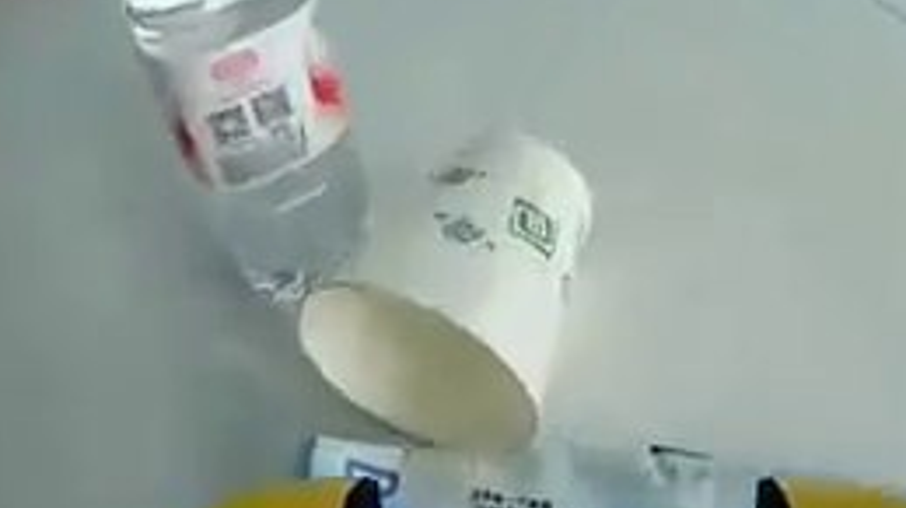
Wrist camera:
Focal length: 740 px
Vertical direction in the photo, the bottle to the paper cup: down.
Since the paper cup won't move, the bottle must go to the right in the image to meet it.
